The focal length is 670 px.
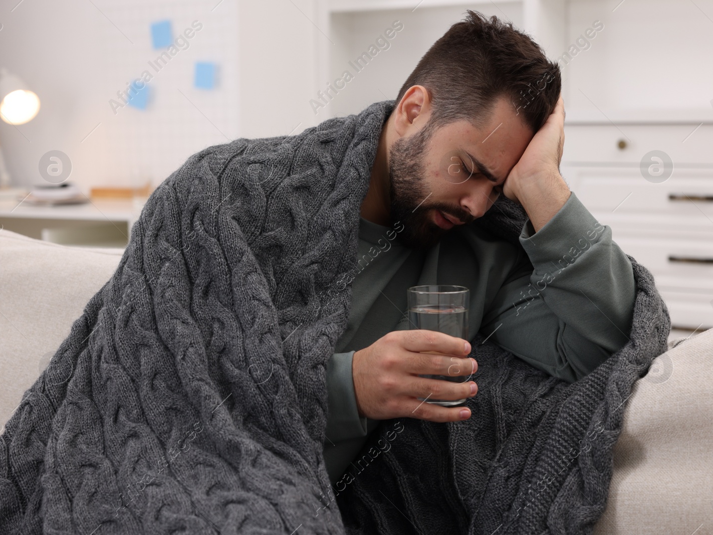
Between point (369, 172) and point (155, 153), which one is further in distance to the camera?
point (155, 153)

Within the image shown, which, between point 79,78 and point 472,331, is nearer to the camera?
point 472,331

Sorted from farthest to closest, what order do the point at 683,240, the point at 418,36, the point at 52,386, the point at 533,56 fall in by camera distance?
1. the point at 418,36
2. the point at 683,240
3. the point at 533,56
4. the point at 52,386

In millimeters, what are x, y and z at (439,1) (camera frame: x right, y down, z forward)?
(350, -1121, 2842)

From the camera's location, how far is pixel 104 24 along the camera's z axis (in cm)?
316

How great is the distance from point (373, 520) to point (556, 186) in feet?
2.04

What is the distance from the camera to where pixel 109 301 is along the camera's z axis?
1051 millimetres

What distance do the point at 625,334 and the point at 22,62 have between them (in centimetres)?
347

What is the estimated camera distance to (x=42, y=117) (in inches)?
134

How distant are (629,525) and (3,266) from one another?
1.20m

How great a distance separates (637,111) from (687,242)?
553 millimetres

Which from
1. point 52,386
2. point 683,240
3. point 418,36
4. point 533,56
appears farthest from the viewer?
point 418,36

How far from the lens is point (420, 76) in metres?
1.36

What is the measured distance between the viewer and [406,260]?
4.20 feet

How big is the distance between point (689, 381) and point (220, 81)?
2446 millimetres

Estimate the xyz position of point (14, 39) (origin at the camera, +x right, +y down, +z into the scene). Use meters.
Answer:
(-1.79, -1.19, 3.52)

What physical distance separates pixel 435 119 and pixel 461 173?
12 cm

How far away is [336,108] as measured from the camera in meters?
3.26

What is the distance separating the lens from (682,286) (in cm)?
268

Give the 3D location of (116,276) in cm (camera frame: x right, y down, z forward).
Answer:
(-38, 1, 108)

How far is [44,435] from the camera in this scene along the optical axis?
99cm

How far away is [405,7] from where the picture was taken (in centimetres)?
291

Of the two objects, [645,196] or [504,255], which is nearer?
[504,255]
